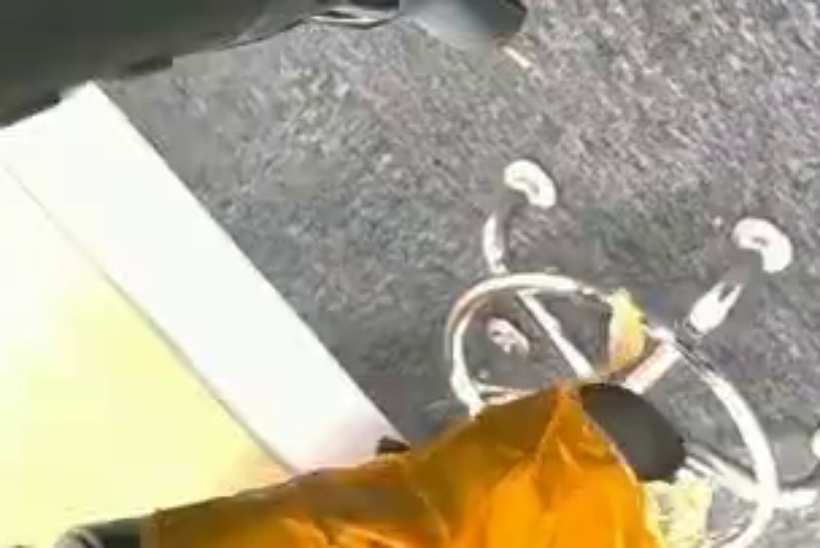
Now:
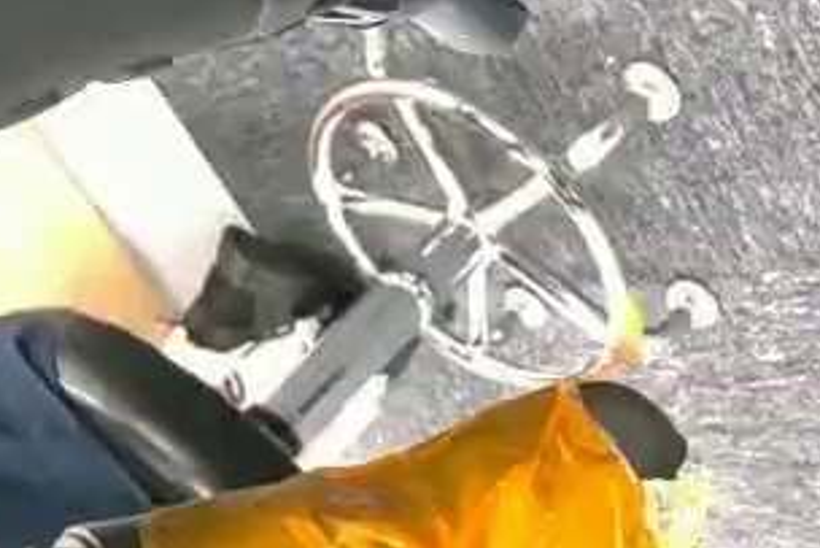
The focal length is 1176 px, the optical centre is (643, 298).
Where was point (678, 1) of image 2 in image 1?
[773, 153]
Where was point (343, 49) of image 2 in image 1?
[465, 255]
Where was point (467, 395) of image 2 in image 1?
out of view
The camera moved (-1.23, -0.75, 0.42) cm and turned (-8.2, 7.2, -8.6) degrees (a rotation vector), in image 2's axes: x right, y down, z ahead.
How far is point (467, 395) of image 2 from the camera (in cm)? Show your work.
In image 1: out of view, so can't triangulate
Depth ≈ 129.2 cm
